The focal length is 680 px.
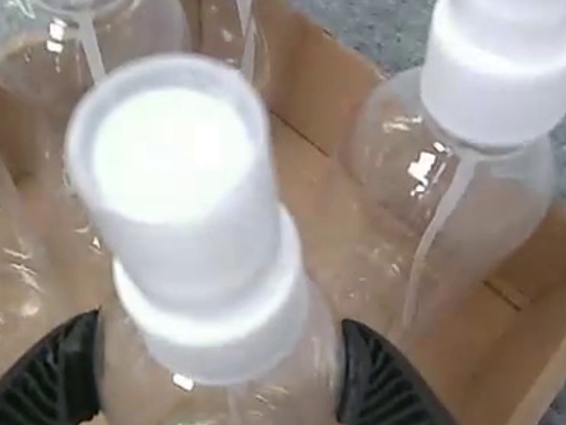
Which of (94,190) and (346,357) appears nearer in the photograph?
(94,190)

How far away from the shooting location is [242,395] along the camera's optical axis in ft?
0.348

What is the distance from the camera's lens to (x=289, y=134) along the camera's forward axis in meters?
0.249

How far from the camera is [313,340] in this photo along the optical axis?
115 mm

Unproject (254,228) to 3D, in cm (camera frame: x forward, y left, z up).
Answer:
(7.5, 0.3, -0.2)

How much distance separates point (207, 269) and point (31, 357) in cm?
5.2

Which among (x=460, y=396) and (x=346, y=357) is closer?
(x=346, y=357)

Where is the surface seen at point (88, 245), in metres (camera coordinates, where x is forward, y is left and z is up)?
(0.208, 0.060, -0.010)

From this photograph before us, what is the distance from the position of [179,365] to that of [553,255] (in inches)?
5.54

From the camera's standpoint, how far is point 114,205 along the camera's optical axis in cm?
6.7

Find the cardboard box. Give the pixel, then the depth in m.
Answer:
[562, 308], 0.188 m

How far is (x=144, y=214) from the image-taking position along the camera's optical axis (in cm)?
6.6

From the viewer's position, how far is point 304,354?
11.3 centimetres

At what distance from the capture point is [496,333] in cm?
21.8

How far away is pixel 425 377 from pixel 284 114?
102 mm

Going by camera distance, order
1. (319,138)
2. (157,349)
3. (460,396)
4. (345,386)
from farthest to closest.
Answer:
(319,138) → (460,396) → (345,386) → (157,349)

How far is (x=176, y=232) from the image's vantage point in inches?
2.67
